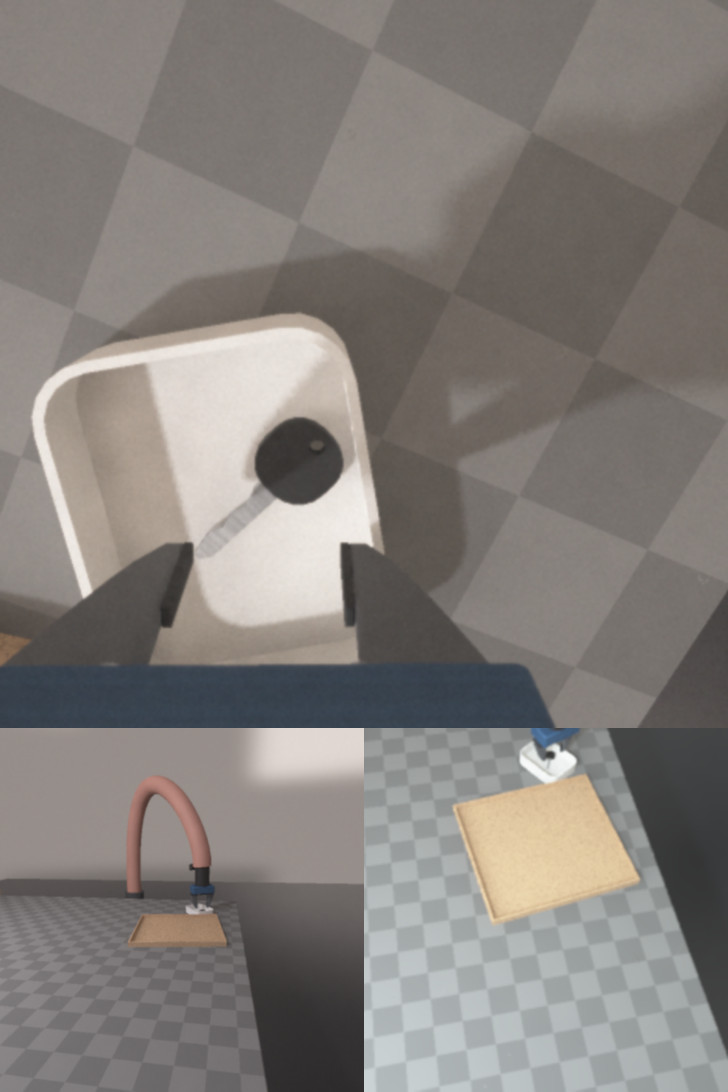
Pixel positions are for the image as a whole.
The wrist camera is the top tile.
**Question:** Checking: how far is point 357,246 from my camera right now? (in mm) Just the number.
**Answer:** 146

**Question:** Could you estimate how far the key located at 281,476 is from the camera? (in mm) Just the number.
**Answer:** 151

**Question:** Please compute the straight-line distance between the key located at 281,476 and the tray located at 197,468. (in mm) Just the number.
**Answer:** 22

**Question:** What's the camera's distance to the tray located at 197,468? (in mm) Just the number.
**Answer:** 152

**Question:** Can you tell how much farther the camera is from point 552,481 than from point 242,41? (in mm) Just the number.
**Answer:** 33

